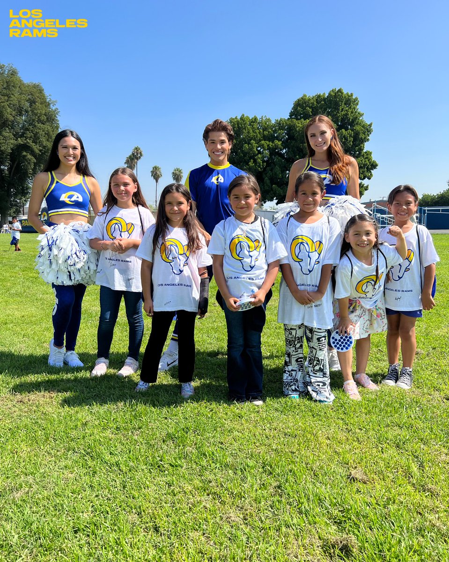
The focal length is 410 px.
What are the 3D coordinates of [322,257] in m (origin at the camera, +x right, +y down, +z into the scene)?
(0.80, -0.19, 3.32)

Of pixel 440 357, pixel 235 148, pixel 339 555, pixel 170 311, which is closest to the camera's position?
pixel 339 555

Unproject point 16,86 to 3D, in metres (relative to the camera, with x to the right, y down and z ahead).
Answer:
(-20.27, -18.92, 39.62)

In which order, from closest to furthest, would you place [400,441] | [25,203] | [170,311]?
[400,441]
[170,311]
[25,203]

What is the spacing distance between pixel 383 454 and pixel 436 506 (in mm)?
474

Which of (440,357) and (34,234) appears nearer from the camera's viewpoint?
(440,357)

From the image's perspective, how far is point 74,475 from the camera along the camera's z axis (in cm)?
232

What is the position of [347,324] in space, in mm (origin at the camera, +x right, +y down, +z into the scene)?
(1056, 377, 3500)

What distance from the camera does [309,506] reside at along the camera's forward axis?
2.04 metres

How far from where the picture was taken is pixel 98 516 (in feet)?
6.56

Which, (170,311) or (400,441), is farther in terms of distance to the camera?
(170,311)

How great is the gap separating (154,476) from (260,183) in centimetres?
3354

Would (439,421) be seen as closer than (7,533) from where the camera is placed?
No

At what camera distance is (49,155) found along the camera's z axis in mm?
4219

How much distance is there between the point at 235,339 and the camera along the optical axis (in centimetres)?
333

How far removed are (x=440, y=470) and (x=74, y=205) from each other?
3784mm

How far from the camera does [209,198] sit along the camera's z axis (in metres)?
3.88

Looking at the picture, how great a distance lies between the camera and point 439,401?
10.9 ft

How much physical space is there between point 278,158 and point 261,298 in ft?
106

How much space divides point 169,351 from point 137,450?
179cm

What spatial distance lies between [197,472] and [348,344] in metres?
1.79

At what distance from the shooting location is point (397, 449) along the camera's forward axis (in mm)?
2570

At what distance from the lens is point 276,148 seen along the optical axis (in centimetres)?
3406
